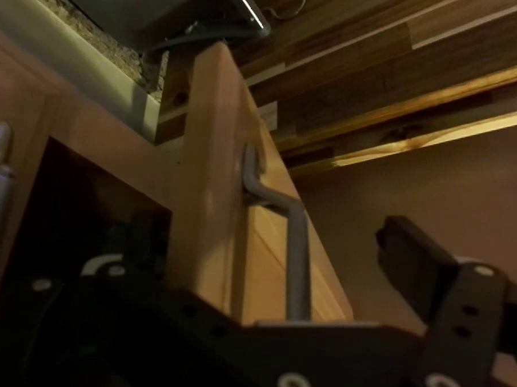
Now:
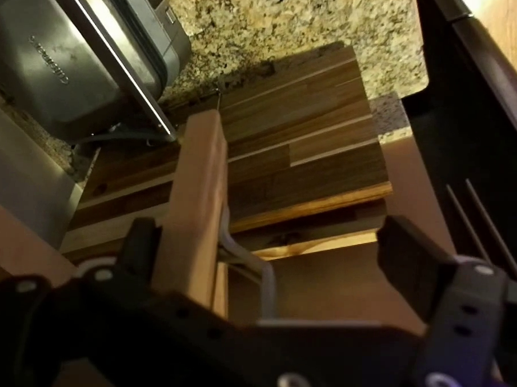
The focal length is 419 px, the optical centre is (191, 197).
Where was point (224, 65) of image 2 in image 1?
out of view
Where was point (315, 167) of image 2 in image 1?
[447, 46]
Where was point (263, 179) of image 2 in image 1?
[379, 68]
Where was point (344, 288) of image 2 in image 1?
[468, 180]
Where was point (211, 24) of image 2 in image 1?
out of view
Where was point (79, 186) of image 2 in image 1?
[152, 97]
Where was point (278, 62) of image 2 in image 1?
out of view
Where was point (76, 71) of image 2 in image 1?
out of view
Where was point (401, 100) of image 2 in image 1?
out of view
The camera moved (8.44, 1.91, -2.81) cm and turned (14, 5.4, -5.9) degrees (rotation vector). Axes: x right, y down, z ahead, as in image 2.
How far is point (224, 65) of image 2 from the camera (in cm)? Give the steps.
Same point in image 1: out of view, so can't triangulate
Depth by eye: about 73.6 cm
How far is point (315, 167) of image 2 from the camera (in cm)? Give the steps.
Same point in image 1: (447, 46)
Lens distortion: small
With the camera's turn undone = (447, 46) rotated by (-14, -5.4, 5.9) degrees = (393, 181)
Shift in x = 393 - 315 = 78 px
Pixels from centre = 393 - 191 = 202 px
Depth = (focal length * move right - pixels from centre * move ahead) / shift = (419 * 8.44 - 202 * (-2.81)) / 78 = (3536.36 - (-567.62)) / 78 = 4103.98 / 78 = 52.6 cm
